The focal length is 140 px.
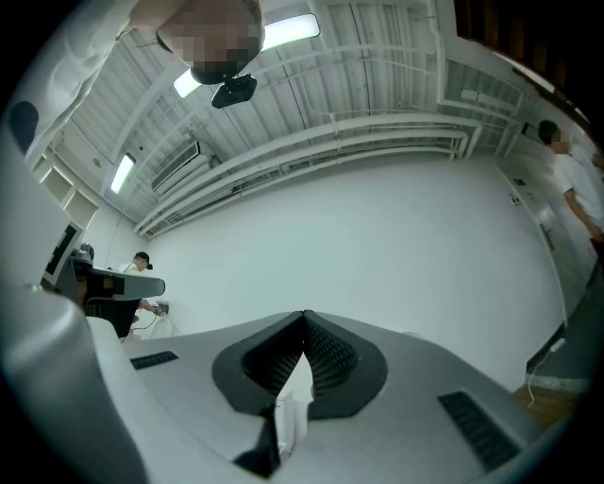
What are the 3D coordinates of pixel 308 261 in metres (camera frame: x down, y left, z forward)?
(0.148, -0.036, 1.071)

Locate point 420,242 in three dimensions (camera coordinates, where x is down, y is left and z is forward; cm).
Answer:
(0.5, -84.8, 86.7)

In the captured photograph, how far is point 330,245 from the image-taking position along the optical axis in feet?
3.539

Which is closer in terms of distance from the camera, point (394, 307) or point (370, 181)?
point (394, 307)

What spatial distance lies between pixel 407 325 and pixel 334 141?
1.572 m

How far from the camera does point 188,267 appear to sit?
1489 mm

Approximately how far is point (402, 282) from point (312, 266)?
2.050ft

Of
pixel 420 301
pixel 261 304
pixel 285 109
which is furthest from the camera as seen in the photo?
pixel 285 109

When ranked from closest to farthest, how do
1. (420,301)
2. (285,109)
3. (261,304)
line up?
1. (420,301)
2. (261,304)
3. (285,109)

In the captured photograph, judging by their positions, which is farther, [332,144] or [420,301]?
[332,144]

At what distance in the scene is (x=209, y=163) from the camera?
1381mm

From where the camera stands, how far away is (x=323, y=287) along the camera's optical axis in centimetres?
94.1

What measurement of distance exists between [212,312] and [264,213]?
3.620 ft

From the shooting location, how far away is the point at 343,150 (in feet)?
4.420

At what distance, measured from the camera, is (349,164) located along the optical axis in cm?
147.6

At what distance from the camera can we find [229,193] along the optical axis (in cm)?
177.1

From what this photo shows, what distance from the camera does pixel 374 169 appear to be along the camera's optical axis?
1.336 meters

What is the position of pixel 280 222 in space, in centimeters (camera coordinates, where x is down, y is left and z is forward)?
(-18.3, 21.6, 134.4)

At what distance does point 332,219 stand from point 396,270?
0.632 meters

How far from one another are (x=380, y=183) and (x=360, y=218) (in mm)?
476

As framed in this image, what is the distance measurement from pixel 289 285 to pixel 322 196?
0.888 metres

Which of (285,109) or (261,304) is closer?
(261,304)

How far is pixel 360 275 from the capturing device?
0.903m
